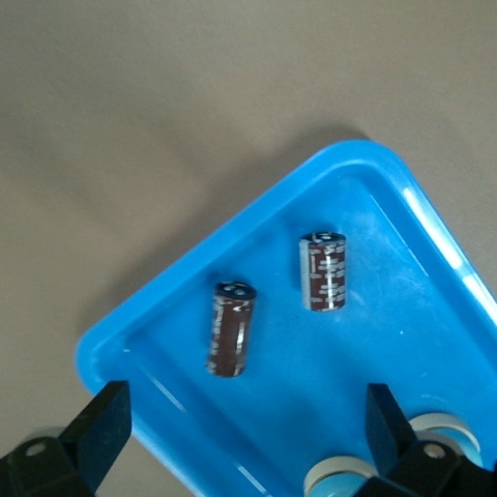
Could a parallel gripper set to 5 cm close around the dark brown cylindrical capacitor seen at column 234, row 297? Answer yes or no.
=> Yes.
